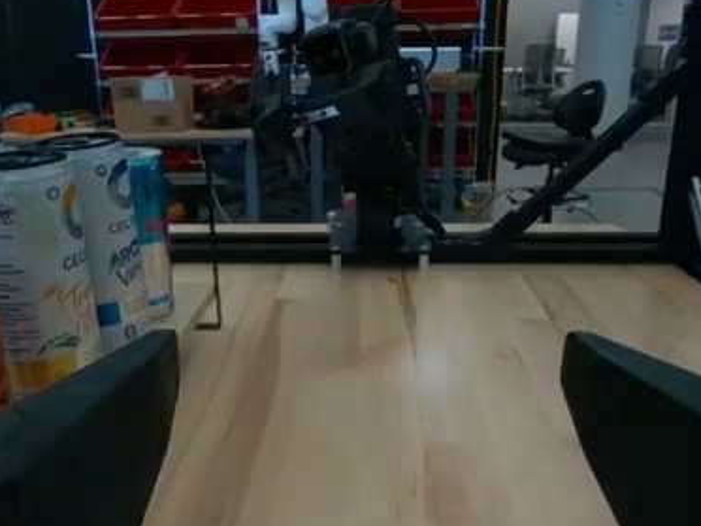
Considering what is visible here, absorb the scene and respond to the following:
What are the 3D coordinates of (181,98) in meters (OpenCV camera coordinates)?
(-0.861, -0.835, 3.071)

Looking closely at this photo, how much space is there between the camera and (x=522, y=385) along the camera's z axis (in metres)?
0.490

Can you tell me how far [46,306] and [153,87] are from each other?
296.2cm

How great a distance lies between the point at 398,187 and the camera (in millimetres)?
742

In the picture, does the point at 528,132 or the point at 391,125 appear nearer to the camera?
the point at 391,125

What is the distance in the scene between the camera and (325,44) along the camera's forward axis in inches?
23.15

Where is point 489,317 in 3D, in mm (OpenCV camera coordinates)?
(137, 54, 614)

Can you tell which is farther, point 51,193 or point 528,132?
point 528,132

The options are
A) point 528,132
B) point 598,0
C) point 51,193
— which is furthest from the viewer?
point 598,0

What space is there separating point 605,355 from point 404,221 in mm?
676

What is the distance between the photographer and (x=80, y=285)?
1.107 feet

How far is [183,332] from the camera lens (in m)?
0.486

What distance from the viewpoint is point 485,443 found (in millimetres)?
416

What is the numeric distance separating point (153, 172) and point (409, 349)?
26.4 cm

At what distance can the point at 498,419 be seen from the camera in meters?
0.444

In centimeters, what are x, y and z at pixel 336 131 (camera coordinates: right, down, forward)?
(-1.4, -12.9, 59.8)

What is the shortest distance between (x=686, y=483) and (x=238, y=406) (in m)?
0.404

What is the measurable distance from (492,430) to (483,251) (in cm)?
37.1

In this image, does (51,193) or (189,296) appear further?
(189,296)

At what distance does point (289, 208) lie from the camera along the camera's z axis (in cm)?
366.2

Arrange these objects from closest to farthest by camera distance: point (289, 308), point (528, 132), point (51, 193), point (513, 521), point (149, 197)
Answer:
point (51, 193) → point (513, 521) → point (149, 197) → point (289, 308) → point (528, 132)

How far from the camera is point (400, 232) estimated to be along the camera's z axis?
767 mm

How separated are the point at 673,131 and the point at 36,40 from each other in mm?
4483
